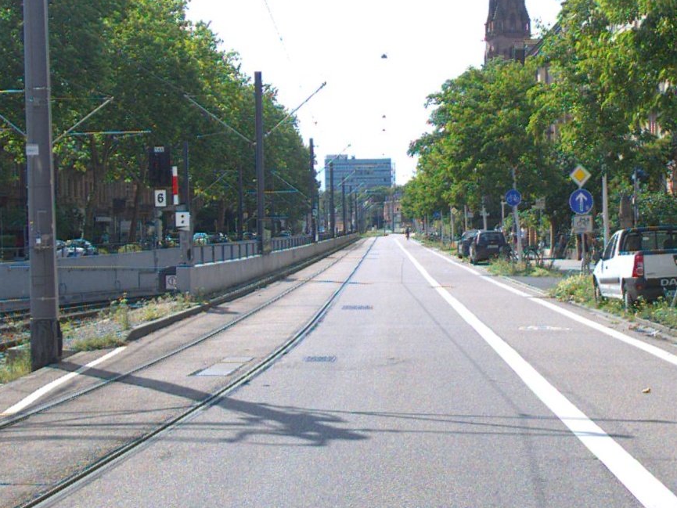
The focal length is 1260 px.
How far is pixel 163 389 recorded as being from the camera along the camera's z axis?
12.6 metres

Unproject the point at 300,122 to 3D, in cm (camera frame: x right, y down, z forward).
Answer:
(-139, -452, 4570)

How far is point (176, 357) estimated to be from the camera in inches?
629

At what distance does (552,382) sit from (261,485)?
5877 mm

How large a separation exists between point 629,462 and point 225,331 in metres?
12.6

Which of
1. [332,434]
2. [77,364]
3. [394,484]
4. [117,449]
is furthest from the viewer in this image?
[77,364]

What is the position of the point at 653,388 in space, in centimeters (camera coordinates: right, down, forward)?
(309, 126, 1229)

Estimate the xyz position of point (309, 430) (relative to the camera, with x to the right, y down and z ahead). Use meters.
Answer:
(-0.22, 1.30, 9.90)

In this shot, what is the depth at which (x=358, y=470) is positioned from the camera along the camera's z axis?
26.7 ft

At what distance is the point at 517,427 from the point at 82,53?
55.3 m

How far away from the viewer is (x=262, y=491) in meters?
7.57

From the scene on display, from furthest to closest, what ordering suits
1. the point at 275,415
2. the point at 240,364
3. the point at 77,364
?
the point at 77,364 > the point at 240,364 > the point at 275,415

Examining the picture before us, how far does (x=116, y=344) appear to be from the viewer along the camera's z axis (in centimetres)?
1795

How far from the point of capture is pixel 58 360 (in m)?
16.0

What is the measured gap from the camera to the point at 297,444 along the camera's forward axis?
30.5 ft

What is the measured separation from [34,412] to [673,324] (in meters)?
10.8

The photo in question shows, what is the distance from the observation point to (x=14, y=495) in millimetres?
7509

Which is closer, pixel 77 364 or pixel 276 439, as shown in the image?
pixel 276 439

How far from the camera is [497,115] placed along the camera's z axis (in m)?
48.9

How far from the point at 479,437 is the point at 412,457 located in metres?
0.93

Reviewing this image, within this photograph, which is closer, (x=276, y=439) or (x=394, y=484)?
(x=394, y=484)

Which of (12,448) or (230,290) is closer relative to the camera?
(12,448)

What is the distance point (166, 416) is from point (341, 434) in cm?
178
